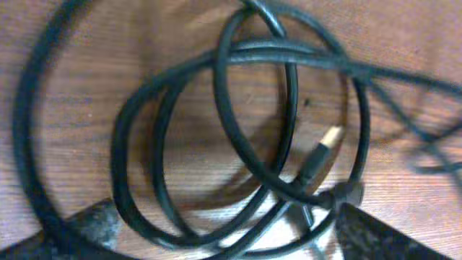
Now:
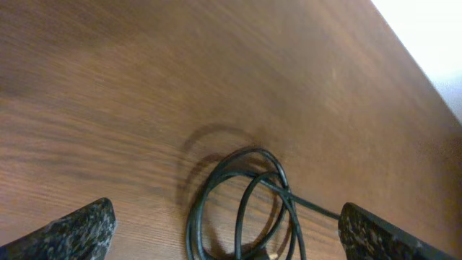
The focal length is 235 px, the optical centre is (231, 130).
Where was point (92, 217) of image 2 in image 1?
on the gripper
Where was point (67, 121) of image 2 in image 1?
[117, 67]
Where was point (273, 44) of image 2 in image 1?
out of view
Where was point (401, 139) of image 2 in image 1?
out of view
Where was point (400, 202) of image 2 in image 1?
out of view
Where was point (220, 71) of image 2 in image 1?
out of view
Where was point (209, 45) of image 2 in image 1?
out of view
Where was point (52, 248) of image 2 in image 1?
on the gripper
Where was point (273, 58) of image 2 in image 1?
out of view
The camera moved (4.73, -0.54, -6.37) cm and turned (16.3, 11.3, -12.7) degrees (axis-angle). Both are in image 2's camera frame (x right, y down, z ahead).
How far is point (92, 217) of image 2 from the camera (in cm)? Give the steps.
Match in image 1: it moves with the camera, so can't triangulate
Depth by eye ≈ 7.8 cm
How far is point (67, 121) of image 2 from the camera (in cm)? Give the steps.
Match in image 1: (117, 67)
Lens distortion: small
Corrected for the turn = (117, 67) rotated by (-16.3, -11.3, 12.7) degrees = (72, 102)
Disparity in y = 102 − 121 = -19 px
Pixels from centre = 102 − 130 = -28 px
Depth = (focal length × move down − pixels from centre × move ahead) / disparity = (235 × (-0.54) − (-28) × (-6.37)) / (-19) = (-126.9 − 178.36) / (-19) = -305.26 / (-19) = 16.1 cm
